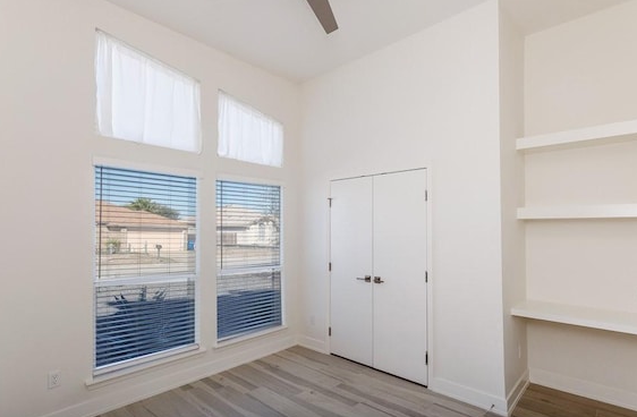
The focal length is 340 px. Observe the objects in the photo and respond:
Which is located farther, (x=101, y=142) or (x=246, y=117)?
(x=246, y=117)

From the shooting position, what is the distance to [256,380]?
3471mm

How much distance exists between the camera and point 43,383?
2629 millimetres

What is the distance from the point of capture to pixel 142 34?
322 cm

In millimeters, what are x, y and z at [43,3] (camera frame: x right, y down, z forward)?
(-2114, -1580, 2691)

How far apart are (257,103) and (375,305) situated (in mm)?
2759

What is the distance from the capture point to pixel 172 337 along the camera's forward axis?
3.39 m

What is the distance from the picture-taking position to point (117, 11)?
10.1ft

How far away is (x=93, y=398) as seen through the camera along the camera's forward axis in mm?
2848

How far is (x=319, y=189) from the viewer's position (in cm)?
435

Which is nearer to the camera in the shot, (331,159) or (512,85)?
(512,85)

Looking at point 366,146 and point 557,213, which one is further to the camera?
point 366,146

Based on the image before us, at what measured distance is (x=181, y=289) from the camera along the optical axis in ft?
11.4

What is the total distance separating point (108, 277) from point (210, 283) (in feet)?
3.10

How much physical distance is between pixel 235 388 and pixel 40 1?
3632mm

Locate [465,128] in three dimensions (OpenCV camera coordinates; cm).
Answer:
(135, -73, 302)

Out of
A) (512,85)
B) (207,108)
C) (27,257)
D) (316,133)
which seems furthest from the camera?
(316,133)

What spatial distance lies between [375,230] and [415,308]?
898mm

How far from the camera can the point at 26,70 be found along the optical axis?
2622mm

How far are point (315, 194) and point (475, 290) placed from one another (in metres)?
2.24

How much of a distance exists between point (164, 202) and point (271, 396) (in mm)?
2088

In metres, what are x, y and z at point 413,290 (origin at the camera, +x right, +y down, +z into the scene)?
(0.95, 0.82, 3.34)

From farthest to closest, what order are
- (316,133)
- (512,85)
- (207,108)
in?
(316,133), (207,108), (512,85)
